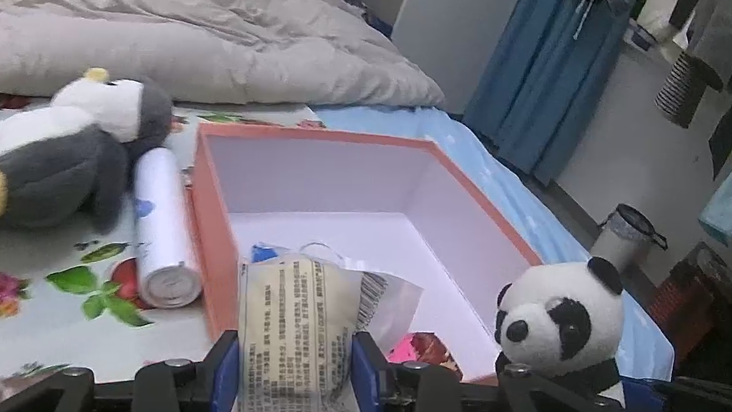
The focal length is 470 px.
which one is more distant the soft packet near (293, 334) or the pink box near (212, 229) pink box
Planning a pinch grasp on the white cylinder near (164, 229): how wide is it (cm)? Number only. 5.4
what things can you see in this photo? there's an open box, a printed packet, a panda plush, a penguin plush, a white cylinder, rumpled bedding, a blue curtain and a bin.
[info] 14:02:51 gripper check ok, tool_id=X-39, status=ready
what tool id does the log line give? the tool id is X-39.
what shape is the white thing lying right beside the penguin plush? it's a cylinder.
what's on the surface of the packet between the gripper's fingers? it has rows of small dark printed text on a pale background.
